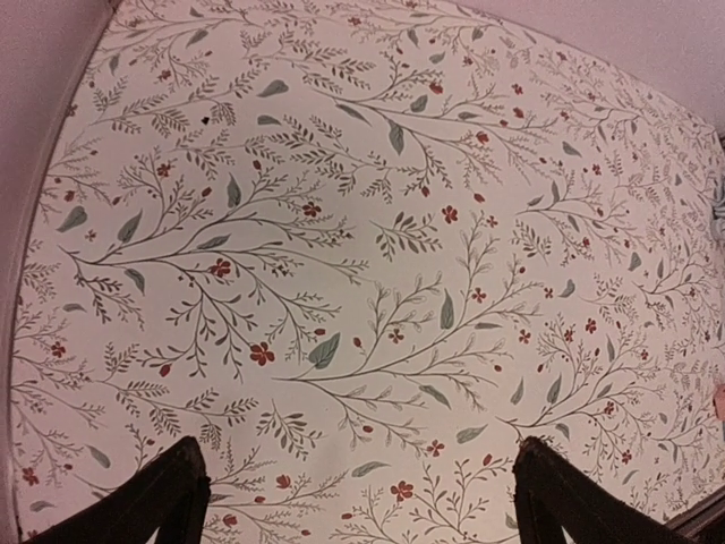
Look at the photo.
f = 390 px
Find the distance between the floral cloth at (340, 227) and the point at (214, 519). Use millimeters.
267 mm
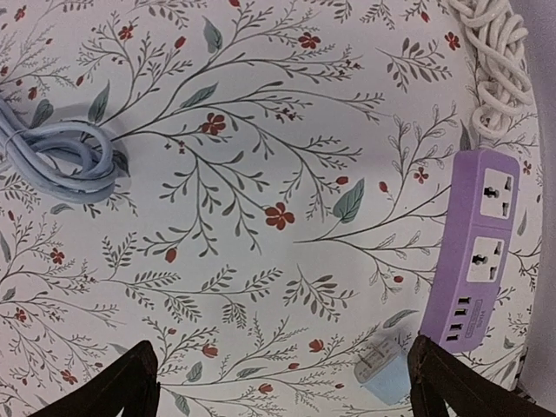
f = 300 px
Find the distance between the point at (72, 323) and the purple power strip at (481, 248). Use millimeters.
328 mm
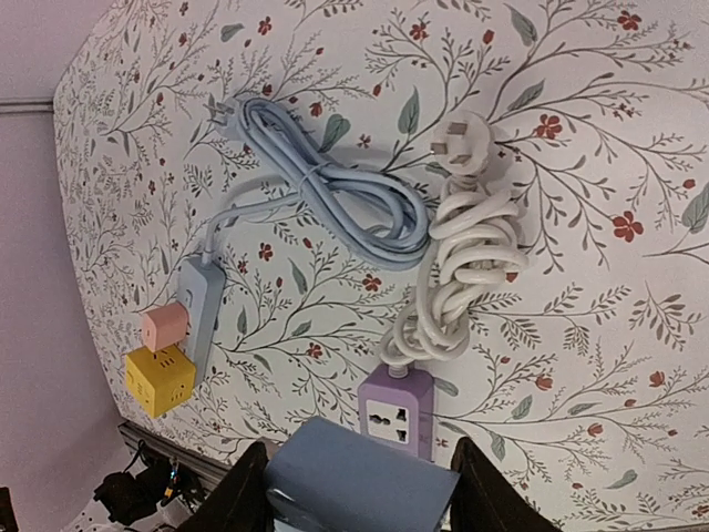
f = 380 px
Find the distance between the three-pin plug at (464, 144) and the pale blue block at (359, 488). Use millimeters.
169 mm
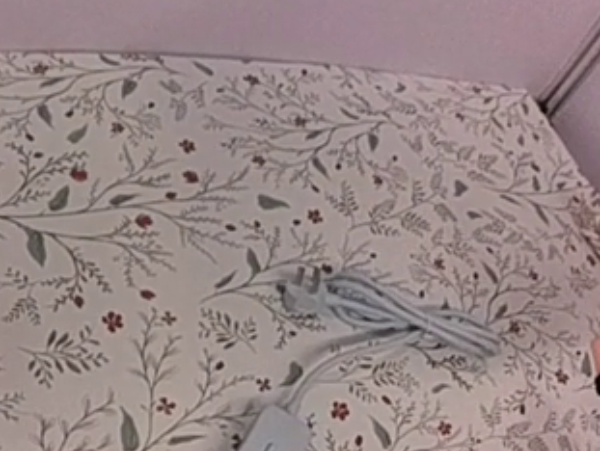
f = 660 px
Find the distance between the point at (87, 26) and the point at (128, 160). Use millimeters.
165 mm
